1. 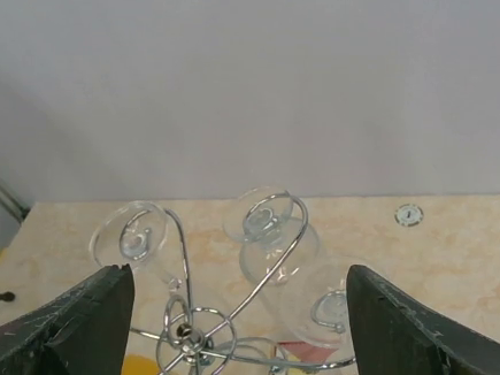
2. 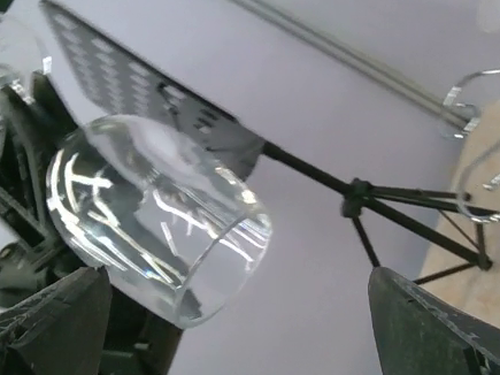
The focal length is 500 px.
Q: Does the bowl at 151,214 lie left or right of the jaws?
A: left
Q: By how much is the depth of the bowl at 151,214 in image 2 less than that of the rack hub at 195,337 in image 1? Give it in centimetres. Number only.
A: 15.2
